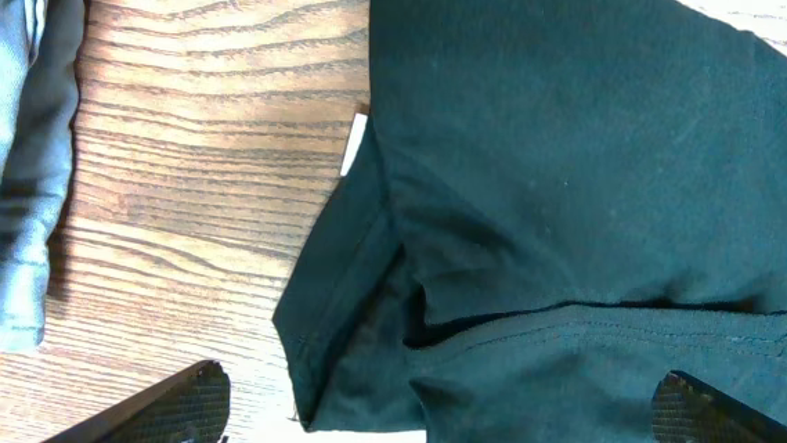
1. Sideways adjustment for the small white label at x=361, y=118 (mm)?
left by 32 mm
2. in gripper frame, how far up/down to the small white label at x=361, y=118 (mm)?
up by 33 mm
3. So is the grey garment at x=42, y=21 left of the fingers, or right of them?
left
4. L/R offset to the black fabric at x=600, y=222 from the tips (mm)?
right by 62 mm
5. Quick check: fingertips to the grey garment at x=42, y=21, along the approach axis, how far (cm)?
7.9 cm
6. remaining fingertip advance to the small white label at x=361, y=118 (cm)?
10.9 cm
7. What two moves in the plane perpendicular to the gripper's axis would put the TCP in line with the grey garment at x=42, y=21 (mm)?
left by 122 mm, up by 69 mm
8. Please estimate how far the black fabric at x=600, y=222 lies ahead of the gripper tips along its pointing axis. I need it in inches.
3.5 in
